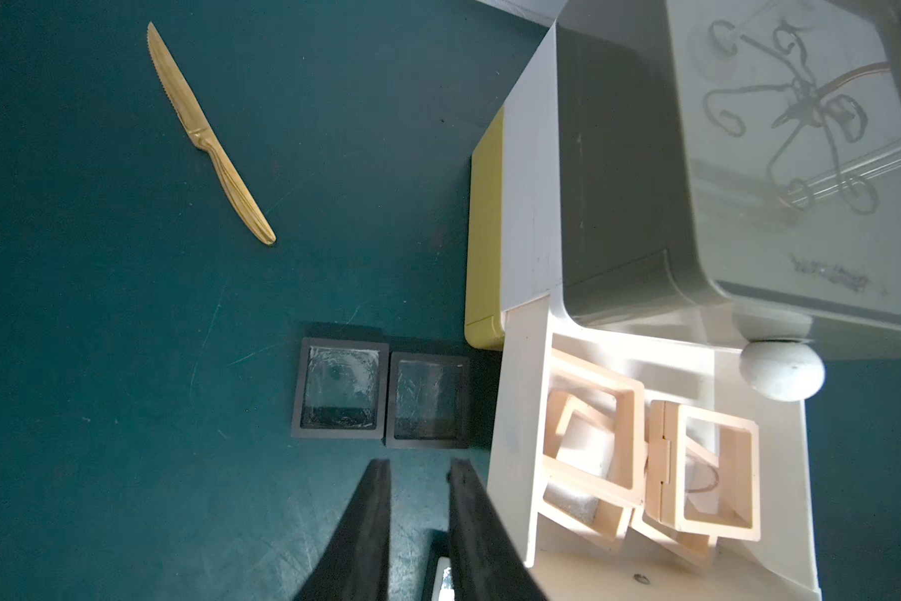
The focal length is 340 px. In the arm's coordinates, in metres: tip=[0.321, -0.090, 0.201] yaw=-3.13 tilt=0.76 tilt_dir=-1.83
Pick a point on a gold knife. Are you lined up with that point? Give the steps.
Gold knife: pixel (181, 96)
Where the gripper would land if lowered vertically: (368, 423)
Error right in the image: about -0.169 m
Error up in the image: about 0.252 m
Image right, in the arm's axes = (cos(yaw), sin(yaw)) = (cos(-3.13), sin(-3.13)) = (-1.000, -0.012)
Image up, in the arm's axes = (-sin(yaw), cos(yaw)) = (0.012, -1.000)
Move = error right * image right + error up * image up = -0.169 * (-1.000, -0.012) + 0.252 * (0.012, -1.000) = (0.172, -0.250) m
Goal = tip + move = (0.321, -0.090) + (0.172, -0.250) = (0.493, -0.340) m
Length of the move = sqrt(0.172^2 + (-0.250)^2) = 0.303 m
Lined up (within 0.02 m)? 0.303 >= 0.02, so no
